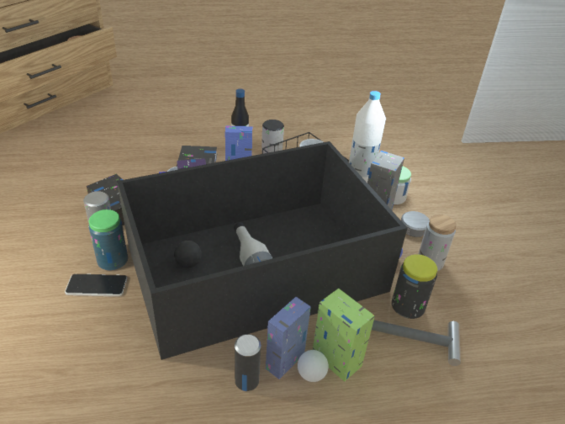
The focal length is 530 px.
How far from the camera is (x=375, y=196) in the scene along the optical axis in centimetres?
132.6

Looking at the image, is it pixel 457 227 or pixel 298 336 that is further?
pixel 457 227

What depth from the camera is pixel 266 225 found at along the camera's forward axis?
5.076 ft

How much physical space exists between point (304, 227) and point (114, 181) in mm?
585

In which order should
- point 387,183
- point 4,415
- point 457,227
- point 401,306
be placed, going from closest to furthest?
point 4,415, point 401,306, point 387,183, point 457,227

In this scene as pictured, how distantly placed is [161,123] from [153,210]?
66.7cm

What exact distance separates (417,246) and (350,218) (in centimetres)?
21.8

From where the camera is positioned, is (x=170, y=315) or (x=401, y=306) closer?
(x=170, y=315)

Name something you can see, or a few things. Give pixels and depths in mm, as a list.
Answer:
- can (247, 362): 1059 mm
- jar (108, 240): 1306 mm
- box (238, 142): 1664 mm

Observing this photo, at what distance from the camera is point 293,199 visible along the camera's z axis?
1587mm

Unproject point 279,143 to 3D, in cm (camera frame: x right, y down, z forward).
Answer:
(-1.0, -22.9, 176.4)

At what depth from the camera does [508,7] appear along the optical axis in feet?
5.44

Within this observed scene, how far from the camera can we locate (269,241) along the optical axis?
1.50 m

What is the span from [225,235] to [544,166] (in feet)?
3.83

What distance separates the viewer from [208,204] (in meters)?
1.47

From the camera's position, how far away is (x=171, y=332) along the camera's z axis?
44.60 inches

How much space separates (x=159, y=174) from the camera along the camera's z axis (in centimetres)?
134.8

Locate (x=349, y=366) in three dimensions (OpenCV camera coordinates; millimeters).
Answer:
(143, 329, 1132)
